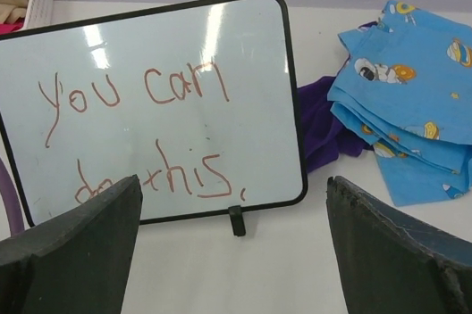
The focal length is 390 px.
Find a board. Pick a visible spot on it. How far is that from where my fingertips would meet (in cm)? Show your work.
Where the fingertips would meet: pixel (232, 183), depth: about 15.0 cm
Board: pixel (147, 93), depth: about 37.2 cm
Forward = object depth - fingertip depth = 37.2 - 15.0 = 22.2 cm
Right of the fingertips: about -8.4 cm
Down from the fingertips: about -6.1 cm
Total distance = sqrt(forward^2 + right^2 + down^2) = sqrt(22.2^2 + (-8.4)^2 + (-6.1)^2) = 24.5 cm
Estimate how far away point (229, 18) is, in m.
0.353
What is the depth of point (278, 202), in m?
0.395
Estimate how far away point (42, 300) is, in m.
0.073
